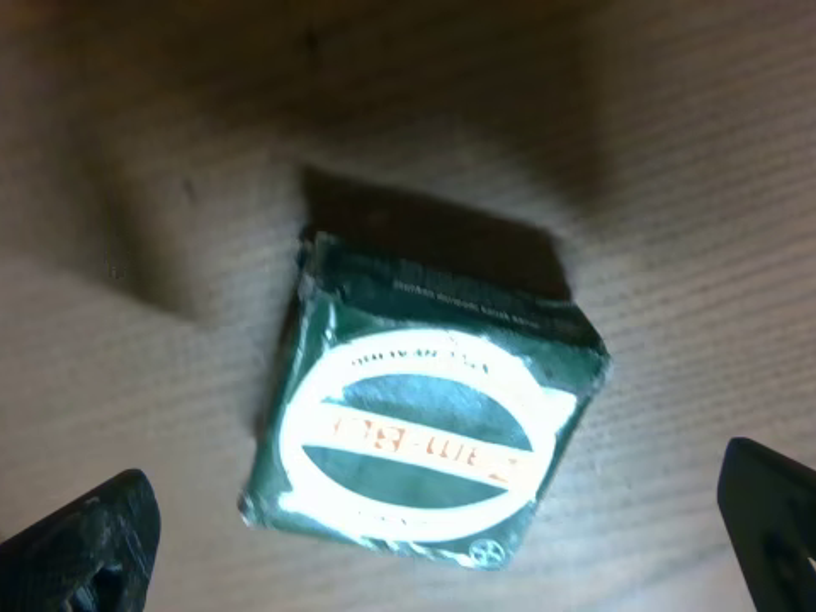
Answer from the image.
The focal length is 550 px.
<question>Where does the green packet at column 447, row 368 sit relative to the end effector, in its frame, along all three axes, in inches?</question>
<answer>0.2 right, 0.7 up and 0.7 forward</answer>
